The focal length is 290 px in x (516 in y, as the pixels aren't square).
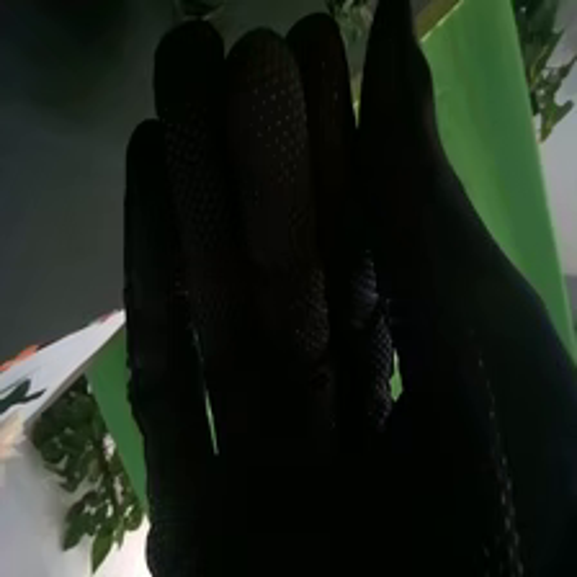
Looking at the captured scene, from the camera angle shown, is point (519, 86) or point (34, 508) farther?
point (34, 508)

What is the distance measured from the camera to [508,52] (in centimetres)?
115.7

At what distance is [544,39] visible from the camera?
2.264 meters

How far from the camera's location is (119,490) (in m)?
2.760

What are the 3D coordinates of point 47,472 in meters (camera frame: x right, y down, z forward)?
(-2.119, 0.911, 2.509)

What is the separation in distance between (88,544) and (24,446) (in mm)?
724

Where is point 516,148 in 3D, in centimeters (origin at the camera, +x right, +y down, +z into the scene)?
(93.2, -32.2, 119.3)

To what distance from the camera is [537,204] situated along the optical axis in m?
1.209

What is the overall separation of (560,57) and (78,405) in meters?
4.335

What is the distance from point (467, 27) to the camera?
116.1cm

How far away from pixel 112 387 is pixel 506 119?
5.935ft

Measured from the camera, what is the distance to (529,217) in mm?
1217

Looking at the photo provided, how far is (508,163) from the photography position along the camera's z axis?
47.33 inches

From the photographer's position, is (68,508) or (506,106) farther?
(68,508)

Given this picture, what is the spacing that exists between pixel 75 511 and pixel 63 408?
0.538 meters

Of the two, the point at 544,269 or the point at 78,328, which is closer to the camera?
the point at 78,328

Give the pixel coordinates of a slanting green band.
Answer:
[490, 142]

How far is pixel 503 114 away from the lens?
118.4 cm
